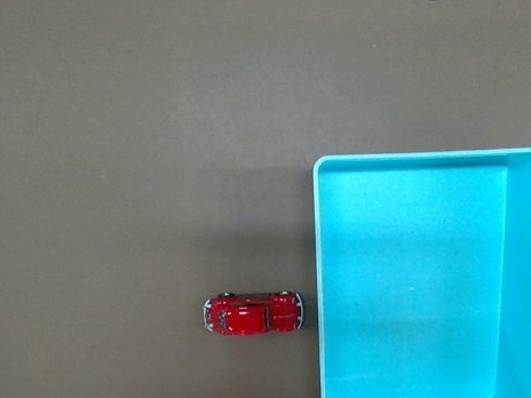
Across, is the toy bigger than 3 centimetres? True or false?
True
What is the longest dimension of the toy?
11.7 centimetres
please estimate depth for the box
48.1 centimetres
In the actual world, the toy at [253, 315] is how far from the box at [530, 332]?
30.5 centimetres
